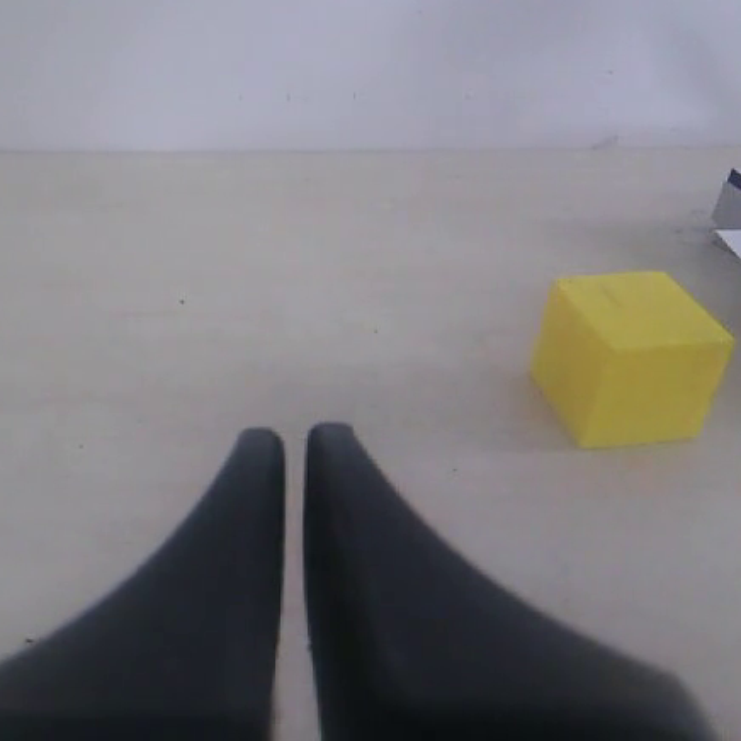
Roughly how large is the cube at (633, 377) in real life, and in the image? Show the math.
Physical size ≈ 8.3 cm
Edges: (633, 272), (633, 444)
Size in pixels = 444 - 272 = 172 px
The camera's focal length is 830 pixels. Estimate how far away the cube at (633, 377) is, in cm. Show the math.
Depth = focal length * physical size / size in pixels = 830 * 8.3 / 172 = 40.1 cm
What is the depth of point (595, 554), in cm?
34.1
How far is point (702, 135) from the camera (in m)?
0.718
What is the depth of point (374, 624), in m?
0.066
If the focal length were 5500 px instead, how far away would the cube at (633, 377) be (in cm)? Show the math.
Depth = focal length * physical size / size in pixels = 5500 * 8.3 / 172 = 265.4 cm
